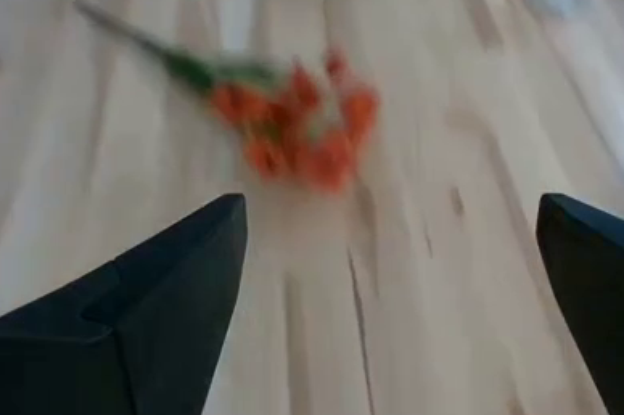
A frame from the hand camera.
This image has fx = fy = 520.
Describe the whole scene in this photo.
A stem with a cluster of orange-red flowers lies on a pale wooden surface, and it looks blurry. Two dark gripper fingers reach in from the lower left and the right edge. Part of something pale and bluish is just visible in the top right corner.
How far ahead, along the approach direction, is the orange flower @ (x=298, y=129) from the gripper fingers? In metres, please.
0.251
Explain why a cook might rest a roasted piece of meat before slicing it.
Resting helps the meat hold on to its juices, so less runs out when it is cut.
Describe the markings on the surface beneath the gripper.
It has a streaky wood grain with darker brown lines and small knot-like marks.
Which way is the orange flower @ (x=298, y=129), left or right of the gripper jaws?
left
